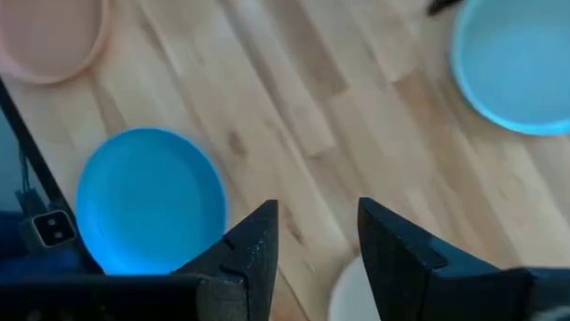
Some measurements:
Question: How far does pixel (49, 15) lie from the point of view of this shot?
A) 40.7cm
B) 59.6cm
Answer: A

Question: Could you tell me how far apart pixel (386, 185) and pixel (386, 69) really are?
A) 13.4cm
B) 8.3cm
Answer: A

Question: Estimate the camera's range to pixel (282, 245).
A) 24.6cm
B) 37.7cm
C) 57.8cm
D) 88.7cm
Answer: B

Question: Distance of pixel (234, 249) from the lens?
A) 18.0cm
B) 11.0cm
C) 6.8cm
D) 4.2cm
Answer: C

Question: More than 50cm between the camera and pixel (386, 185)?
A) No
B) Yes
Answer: A

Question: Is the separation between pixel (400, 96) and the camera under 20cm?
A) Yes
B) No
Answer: B

